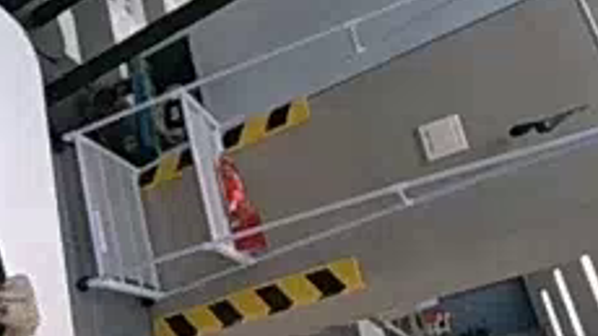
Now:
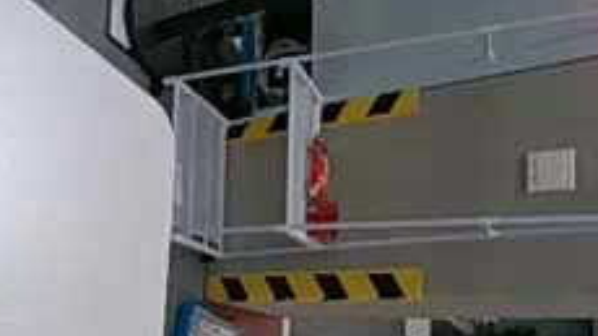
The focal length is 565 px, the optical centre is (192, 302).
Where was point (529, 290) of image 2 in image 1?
[457, 250]
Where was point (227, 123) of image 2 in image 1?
[137, 171]
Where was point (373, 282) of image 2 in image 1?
[312, 282]
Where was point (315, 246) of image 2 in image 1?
[249, 260]
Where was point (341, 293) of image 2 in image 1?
[285, 300]
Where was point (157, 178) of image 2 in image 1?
[21, 84]
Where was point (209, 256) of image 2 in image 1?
[148, 299]
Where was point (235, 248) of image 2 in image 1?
[171, 283]
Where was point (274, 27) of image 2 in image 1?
[161, 77]
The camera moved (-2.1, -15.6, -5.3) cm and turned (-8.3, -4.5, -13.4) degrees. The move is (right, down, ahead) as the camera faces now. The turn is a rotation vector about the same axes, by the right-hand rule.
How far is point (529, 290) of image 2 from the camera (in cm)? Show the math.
In image 1: (457, 250)
Lens distortion: small
With the camera's turn undone = (457, 250) rotated by (8.3, 4.5, 13.4) degrees = (533, 235)
Shift in y = 235 - 290 = -55 px
Pixels from centre = 235 - 302 = -67 px
Depth = (focal length * move down - pixels from centre * move ahead) / shift = (565 * (-15.6) - (-67) * (-5.3)) / (-55) = (-8814 - 355.1) / (-55) = -9169.1 / (-55) = 166.7 cm
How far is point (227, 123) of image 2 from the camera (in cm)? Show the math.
In image 1: (137, 171)
Lens distortion: small
With the camera's turn undone = (137, 171) rotated by (8.3, 4.5, 13.4) degrees = (223, 78)
Shift in y = 78 - 123 = -45 px
Pixels from centre = 78 - 302 = -224 px
Depth = (focal length * move down - pixels from centre * move ahead) / shift = (565 * (-15.6) - (-224) * (-5.3)) / (-45) = (-8814 - 1187.2) / (-45) = -10001.2 / (-45) = 222.2 cm
